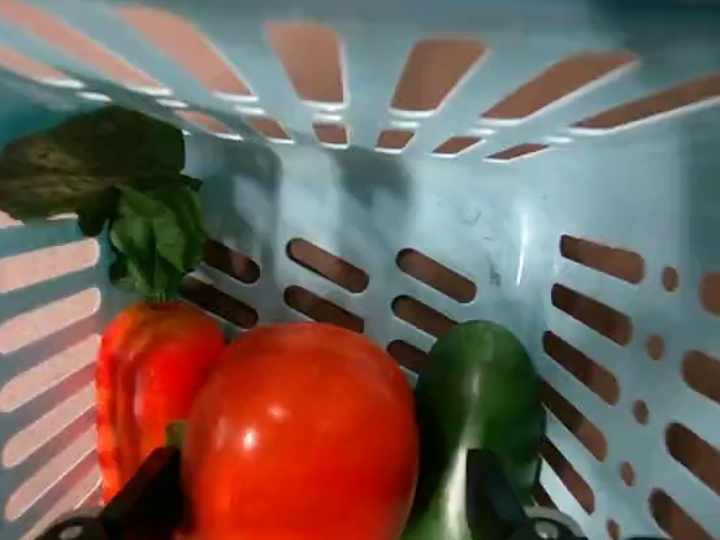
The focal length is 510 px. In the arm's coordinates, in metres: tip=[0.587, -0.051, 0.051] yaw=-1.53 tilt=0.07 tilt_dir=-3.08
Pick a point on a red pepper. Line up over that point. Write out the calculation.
Red pepper: pixel (144, 367)
Where the gripper would land: (327, 455)
Offset right in the picture ~ -0.056 m
Offset up in the picture ~ 0.027 m
Picture right, in the arm's axes = (cos(yaw), sin(yaw)) = (cos(-1.53), sin(-1.53)) = (0.041, -0.999)
Picture up, in the arm's axes = (-sin(yaw), cos(yaw)) = (0.999, 0.041)
Move = offset right * picture right + offset up * picture up = -0.056 * (0.041, -0.999) + 0.027 * (0.999, 0.041) = (0.025, 0.057) m
New position = tip + move = (0.587, -0.051) + (0.025, 0.057) = (0.612, 0.006) m
Distance to move = sqrt(0.025**2 + 0.057**2) = 0.062 m
Already lined up (within 0.02 m)? 0.062 >= 0.02, so no
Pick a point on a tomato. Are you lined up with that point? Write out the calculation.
Tomato: pixel (295, 459)
Where the gripper would land: (327, 455)
Offset right in the picture ~ -0.006 m
Offset up in the picture ~ 0.014 m
Picture right, in the arm's axes = (cos(yaw), sin(yaw)) = (cos(-1.53), sin(-1.53)) = (0.041, -0.999)
Picture up, in the arm's axes = (-sin(yaw), cos(yaw)) = (0.999, 0.041)
Move = offset right * picture right + offset up * picture up = -0.006 * (0.041, -0.999) + 0.014 * (0.999, 0.041) = (0.014, 0.007) m
New position = tip + move = (0.587, -0.051) + (0.014, 0.007) = (0.601, -0.044) m
Distance to move = sqrt(0.014**2 + 0.007**2) = 0.016 m
Lined up (within 0.02 m)? 0.016 < 0.02, so yes
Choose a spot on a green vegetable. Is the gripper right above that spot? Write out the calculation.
Green vegetable: pixel (478, 406)
Where the gripper would land: (327, 455)
Offset right in the picture ~ 0.049 m
Offset up in the picture ~ 0.012 m
Picture right, in the arm's axes = (cos(yaw), sin(yaw)) = (cos(-1.53), sin(-1.53)) = (0.041, -0.999)
Picture up, in the arm's axes = (-sin(yaw), cos(yaw)) = (0.999, 0.041)
Move = offset right * picture right + offset up * picture up = 0.049 * (0.041, -0.999) + 0.012 * (0.999, 0.041) = (0.014, -0.048) m
New position = tip + move = (0.587, -0.051) + (0.014, -0.048) = (0.601, -0.099) m
Distance to move = sqrt(0.014**2 + (-0.048)**2) = 0.050 m
Lined up (within 0.02 m)? 0.050 >= 0.02, so no
